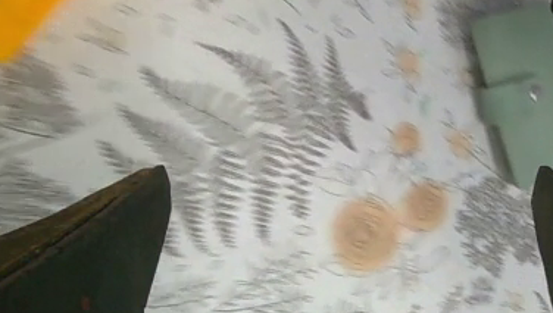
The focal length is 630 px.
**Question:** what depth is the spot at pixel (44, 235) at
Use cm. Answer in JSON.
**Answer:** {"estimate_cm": 10.3}

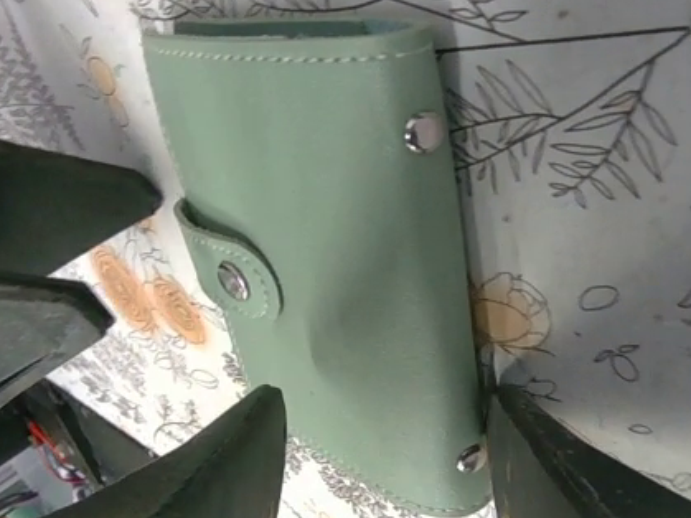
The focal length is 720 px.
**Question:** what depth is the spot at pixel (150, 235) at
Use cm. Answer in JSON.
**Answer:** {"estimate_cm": 23.3}

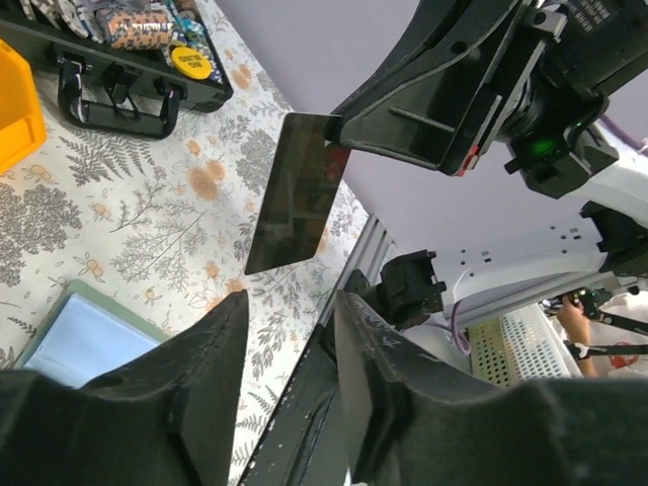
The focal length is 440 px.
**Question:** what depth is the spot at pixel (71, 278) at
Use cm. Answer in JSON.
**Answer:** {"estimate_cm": 34.7}

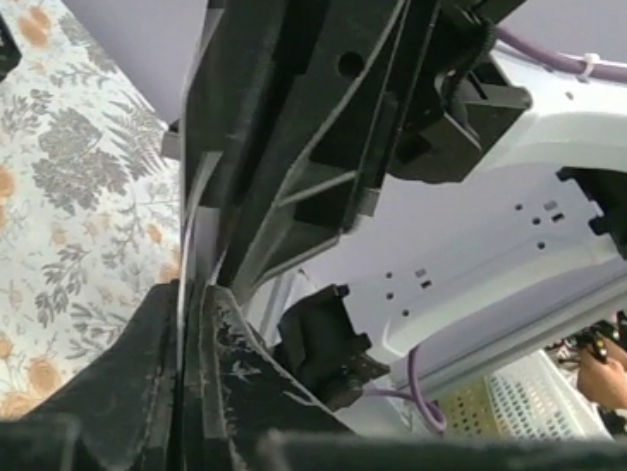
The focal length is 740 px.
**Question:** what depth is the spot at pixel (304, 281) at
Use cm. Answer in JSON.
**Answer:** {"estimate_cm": 94.4}

